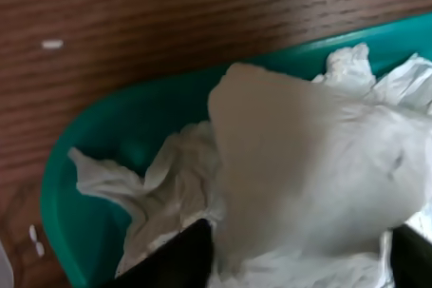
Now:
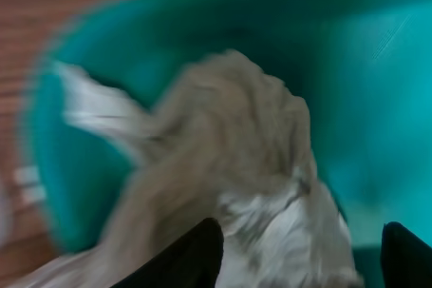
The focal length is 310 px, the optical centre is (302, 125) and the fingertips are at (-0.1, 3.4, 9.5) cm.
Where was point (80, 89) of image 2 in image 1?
[90, 165]
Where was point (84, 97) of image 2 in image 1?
[94, 170]
